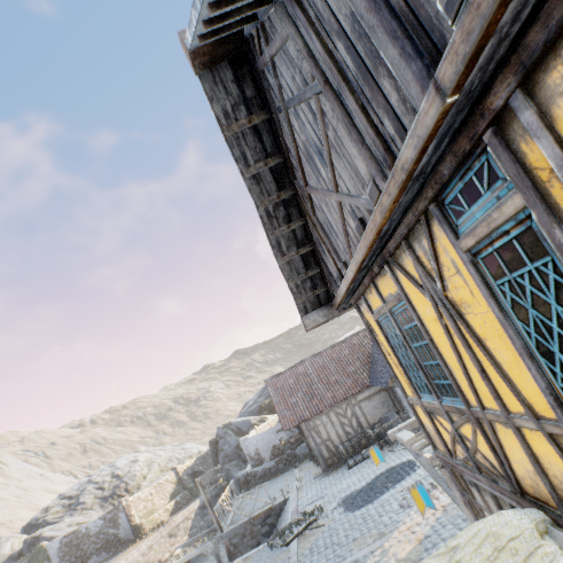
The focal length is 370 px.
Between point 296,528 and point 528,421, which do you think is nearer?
point 528,421

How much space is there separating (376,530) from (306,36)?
12248mm

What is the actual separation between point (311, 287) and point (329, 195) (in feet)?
8.70

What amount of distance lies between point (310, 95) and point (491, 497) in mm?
4915

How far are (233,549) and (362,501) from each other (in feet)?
30.1

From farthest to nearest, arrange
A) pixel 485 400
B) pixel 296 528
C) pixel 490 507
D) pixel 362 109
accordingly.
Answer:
1. pixel 296 528
2. pixel 490 507
3. pixel 485 400
4. pixel 362 109

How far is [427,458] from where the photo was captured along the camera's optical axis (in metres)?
5.86

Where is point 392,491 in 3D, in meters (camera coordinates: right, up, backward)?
(4.03, -7.58, -12.33)

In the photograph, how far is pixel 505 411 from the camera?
2.88 m

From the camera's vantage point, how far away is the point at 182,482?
110 ft

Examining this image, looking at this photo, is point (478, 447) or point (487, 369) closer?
point (487, 369)

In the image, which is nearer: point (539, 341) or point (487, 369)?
point (539, 341)

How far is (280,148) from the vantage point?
5.08 metres

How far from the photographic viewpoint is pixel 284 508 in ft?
58.5

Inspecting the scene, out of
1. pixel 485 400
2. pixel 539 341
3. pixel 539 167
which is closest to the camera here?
pixel 539 167

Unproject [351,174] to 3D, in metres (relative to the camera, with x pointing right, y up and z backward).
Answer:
(0.62, 0.91, -3.24)

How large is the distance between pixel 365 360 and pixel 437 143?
811 inches

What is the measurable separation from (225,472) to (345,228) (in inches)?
1332

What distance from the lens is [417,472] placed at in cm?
1271

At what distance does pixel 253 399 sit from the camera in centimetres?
4178

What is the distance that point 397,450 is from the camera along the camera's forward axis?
16282mm

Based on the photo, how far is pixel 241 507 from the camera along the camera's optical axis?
68.9ft

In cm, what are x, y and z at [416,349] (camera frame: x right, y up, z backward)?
(168, -84, -436)
